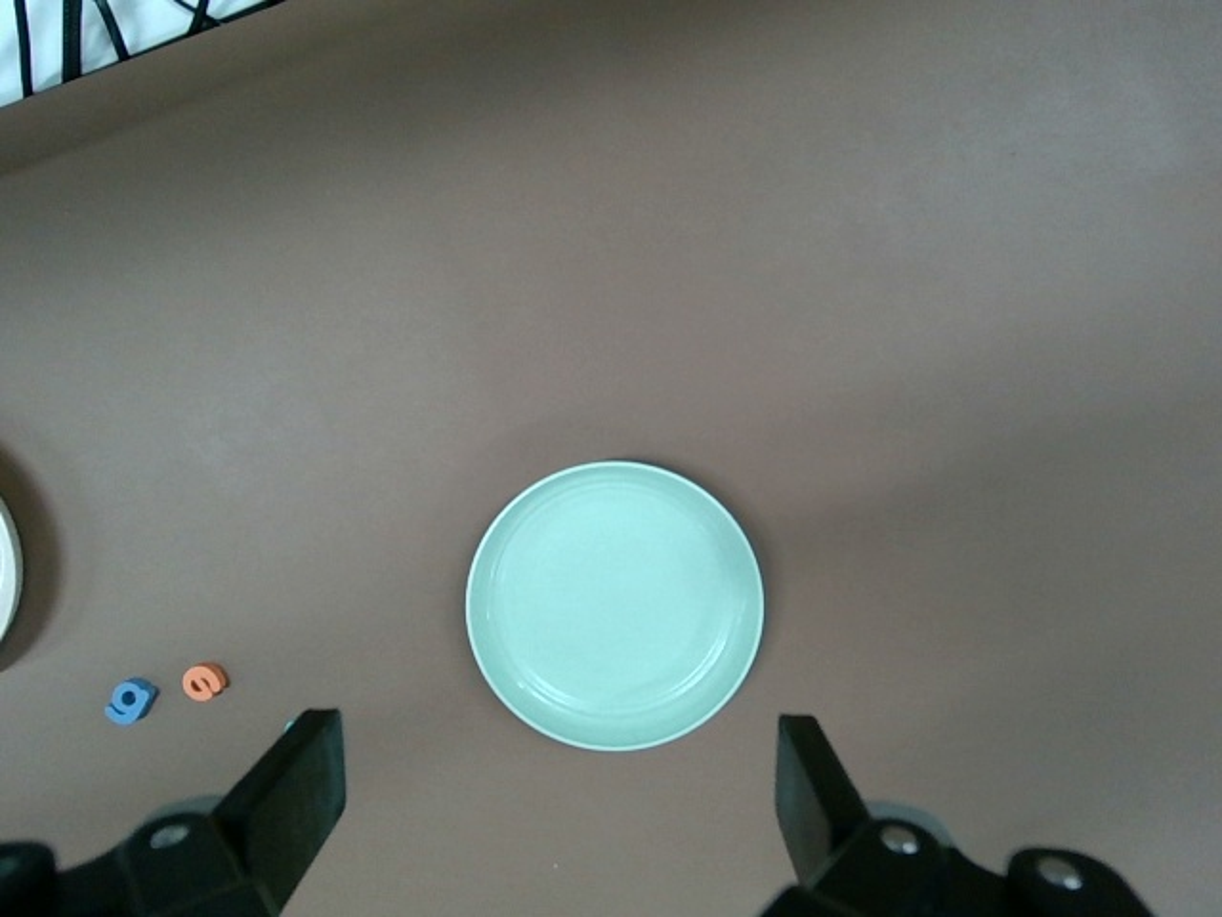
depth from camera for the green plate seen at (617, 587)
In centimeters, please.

51.1 centimeters, roughly.

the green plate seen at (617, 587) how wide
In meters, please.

0.199 meters wide.

